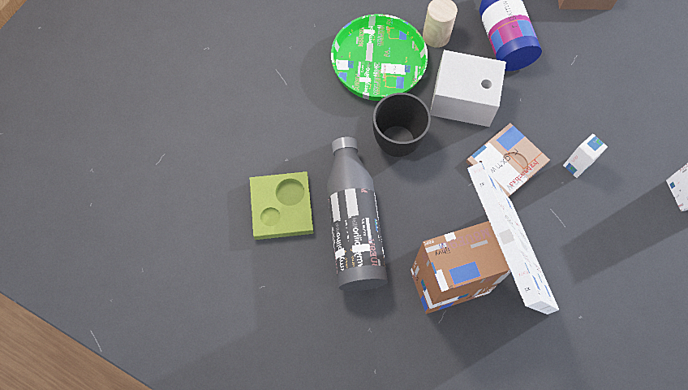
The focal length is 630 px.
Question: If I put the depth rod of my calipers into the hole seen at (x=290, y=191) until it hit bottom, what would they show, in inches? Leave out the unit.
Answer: 0.4

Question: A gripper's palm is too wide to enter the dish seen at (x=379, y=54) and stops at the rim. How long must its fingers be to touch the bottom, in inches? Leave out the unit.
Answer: 0.6

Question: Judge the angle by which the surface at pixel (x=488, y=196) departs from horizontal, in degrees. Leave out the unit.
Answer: 24

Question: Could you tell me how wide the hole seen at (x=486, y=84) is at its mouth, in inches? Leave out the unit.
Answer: 0.5

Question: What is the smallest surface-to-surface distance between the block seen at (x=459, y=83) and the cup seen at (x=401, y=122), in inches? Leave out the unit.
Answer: 0.9

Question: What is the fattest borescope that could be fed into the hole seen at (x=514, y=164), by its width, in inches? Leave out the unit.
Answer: 1.3

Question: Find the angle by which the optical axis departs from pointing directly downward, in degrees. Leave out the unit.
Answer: 21

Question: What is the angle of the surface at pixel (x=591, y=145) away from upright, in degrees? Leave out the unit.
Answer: 90

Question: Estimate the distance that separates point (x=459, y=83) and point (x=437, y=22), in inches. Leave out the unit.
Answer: 3.5

